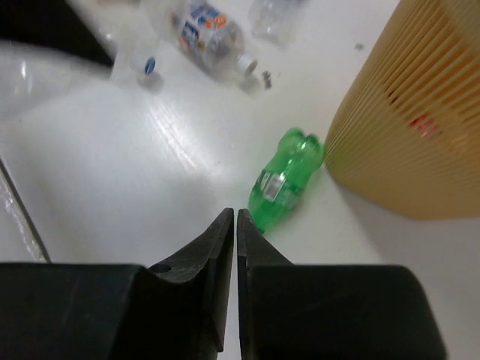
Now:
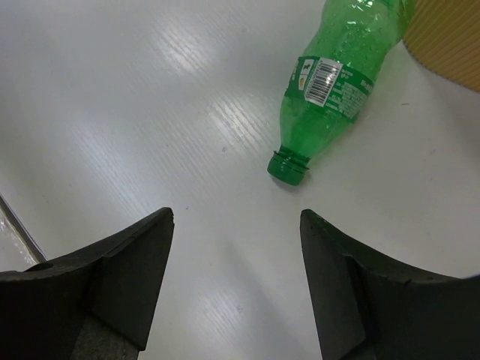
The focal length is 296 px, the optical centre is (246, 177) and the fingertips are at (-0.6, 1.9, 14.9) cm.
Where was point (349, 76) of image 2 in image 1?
[289, 185]
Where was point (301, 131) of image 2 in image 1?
[260, 213]
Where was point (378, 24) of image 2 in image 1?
[307, 157]
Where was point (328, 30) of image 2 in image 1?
[279, 157]
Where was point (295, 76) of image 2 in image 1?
[259, 180]
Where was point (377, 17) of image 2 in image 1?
[307, 153]
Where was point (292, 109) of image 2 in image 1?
[256, 199]
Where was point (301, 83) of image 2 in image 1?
[262, 185]
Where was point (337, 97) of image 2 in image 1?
[282, 196]
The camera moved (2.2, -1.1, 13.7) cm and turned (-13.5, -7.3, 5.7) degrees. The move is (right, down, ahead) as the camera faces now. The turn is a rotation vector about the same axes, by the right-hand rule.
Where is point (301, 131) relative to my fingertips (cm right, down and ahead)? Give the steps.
Same point in image 1: (260, 213)
Lens distortion: small
With the camera's turn undone = (260, 213) rotated by (13.5, 7.3, -5.7) degrees = (298, 139)
Shift in y = 139 - 131 = 8 px, too small to triangulate
Depth ~ 21.5 cm
Right of the camera = (x - centre x) * depth / focal length = (301 - 246) * 21.5 / 296 = 4.0 cm
Down from the camera = (y - centre y) * depth / focal length = (131 - 177) * 21.5 / 296 = -3.3 cm
From the fingertips = (right, down, depth) - fingertips = (4.0, -3.3, 21.5) - (-0.6, 1.9, 14.9) = (4.6, -5.2, 6.6) cm
Between the fingers? no
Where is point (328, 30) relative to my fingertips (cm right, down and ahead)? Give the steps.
Same point in image 1: (279, 157)
Lens distortion: small
With the camera's turn undone = (279, 157) rotated by (13.5, 7.3, -5.7) degrees = (315, 78)
Shift in y = 78 - 30 = 48 px
Pixels from centre = 78 - 177 = -99 px
Depth = (focal length * move down - pixels from centre * move ahead) / shift = (296 * (-1.1) - (-99) * 13.7) / 48 = (-325.6 - (-1356.3)) / 48 = 1030.7 / 48 = 21.5 cm
Right of the camera ~ 6.0 cm
Down from the camera ~ -10.9 cm
From the fingertips = (right, down, depth) - fingertips = (6.0, -10.9, 21.5) - (-0.6, 1.9, 14.9) = (6.6, -12.8, 6.6) cm
Between the fingers? no
